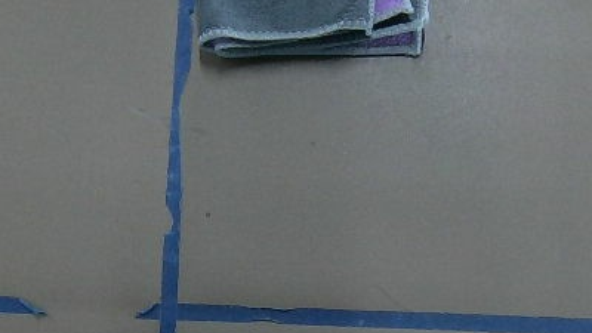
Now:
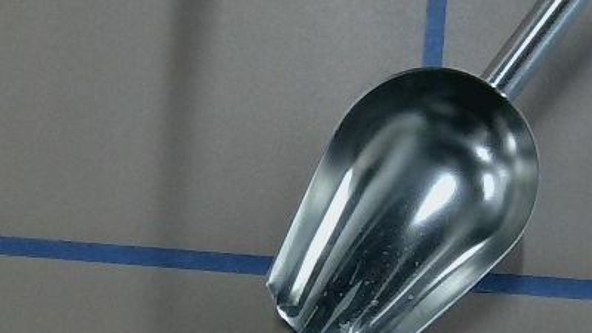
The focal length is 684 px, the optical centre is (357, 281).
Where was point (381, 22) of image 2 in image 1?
out of view
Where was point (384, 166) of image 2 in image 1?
out of view
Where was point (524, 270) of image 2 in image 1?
out of view
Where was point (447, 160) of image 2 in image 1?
out of view
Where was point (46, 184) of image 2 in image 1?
[521, 264]
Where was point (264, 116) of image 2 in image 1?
out of view
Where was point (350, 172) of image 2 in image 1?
out of view
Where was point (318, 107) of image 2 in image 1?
out of view
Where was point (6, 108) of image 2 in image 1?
[475, 194]
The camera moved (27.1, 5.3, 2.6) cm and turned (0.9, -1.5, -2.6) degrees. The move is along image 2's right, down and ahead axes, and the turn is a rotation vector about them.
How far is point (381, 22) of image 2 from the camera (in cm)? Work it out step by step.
Match in image 1: out of view, so can't triangulate
Depth ≈ 35.7 cm
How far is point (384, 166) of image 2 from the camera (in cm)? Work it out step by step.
Match in image 1: out of view, so can't triangulate
Depth ≈ 32.4 cm
